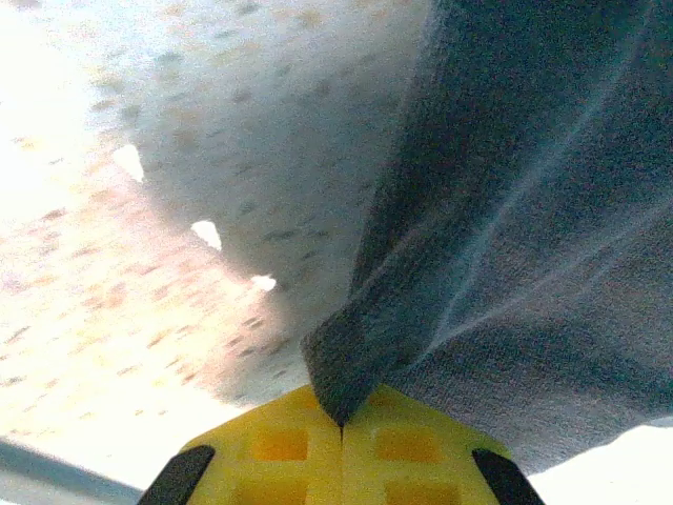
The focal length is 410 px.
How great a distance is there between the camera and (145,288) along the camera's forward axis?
0.10 metres

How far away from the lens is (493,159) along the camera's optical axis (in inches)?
3.35

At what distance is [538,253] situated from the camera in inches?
4.09

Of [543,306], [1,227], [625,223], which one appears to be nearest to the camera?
[1,227]

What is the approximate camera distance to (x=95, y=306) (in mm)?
98

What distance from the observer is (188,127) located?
7.7cm

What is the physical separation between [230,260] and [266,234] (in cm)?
1.1

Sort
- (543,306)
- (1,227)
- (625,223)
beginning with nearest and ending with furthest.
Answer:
(1,227)
(625,223)
(543,306)

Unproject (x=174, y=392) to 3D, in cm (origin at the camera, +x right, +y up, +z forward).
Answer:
(-4.8, -4.1, 12.0)

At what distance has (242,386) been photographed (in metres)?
0.12

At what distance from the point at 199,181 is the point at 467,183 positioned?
0.184 feet

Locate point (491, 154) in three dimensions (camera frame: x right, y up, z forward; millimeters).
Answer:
(32, 20, 85)

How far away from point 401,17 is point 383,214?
38 millimetres

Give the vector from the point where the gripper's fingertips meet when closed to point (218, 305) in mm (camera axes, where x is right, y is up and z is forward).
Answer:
(-31, 21, 10)

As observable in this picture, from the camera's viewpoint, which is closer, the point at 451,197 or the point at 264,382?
the point at 451,197

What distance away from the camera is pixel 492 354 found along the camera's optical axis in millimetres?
125

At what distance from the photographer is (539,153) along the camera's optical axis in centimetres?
8.7

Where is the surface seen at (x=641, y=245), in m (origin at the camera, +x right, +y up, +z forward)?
(0.088, 0.002, 0.117)

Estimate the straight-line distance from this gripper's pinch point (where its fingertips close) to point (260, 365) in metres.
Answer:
0.04

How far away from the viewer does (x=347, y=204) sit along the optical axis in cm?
9.2

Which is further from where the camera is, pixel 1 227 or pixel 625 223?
pixel 625 223

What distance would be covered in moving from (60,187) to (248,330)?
0.06m

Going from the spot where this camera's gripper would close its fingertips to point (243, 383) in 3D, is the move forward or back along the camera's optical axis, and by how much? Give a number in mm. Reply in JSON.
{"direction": "forward", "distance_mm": 29}

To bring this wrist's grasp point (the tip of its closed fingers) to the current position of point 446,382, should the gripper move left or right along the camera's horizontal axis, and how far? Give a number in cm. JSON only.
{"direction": "right", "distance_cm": 3.2}

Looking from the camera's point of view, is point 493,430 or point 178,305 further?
point 493,430

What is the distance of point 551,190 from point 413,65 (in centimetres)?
4.8
